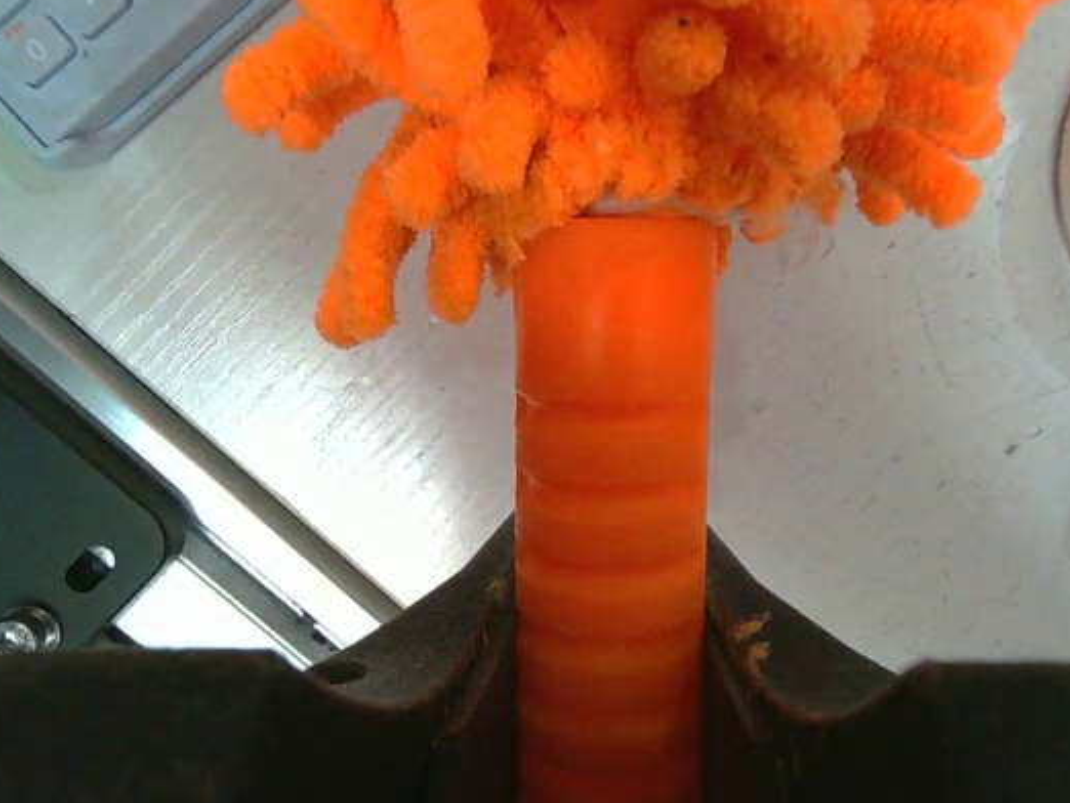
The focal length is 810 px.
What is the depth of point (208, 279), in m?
0.164
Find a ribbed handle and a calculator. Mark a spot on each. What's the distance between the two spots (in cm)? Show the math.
Ribbed handle: pixel (613, 291), depth ≈ 8.6 cm
Calculator: pixel (95, 27), depth ≈ 14.3 cm
Offset in the image plane ≈ 10.9 cm
Depth offset = 14.3 − 8.6 = 5.7 cm
Total distance = √(offset in the image plane² + depth offset²) = √(10.9² + 5.7²) = 12.3 cm
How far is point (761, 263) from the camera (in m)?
0.176
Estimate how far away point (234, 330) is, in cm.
16.6
